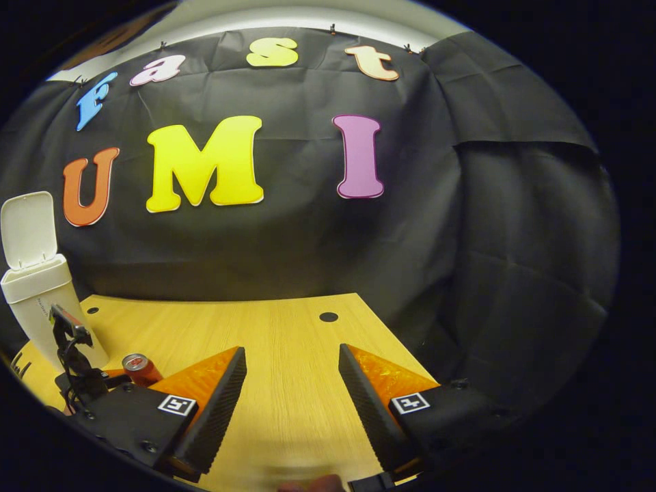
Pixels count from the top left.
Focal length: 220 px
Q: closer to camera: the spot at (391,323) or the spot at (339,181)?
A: spot at (339,181)
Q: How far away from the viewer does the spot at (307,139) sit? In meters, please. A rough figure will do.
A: 0.60
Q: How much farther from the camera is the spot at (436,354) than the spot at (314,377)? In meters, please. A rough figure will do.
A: 0.48
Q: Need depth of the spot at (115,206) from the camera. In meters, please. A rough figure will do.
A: 0.44
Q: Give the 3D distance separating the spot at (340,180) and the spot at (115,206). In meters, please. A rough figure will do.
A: 0.75
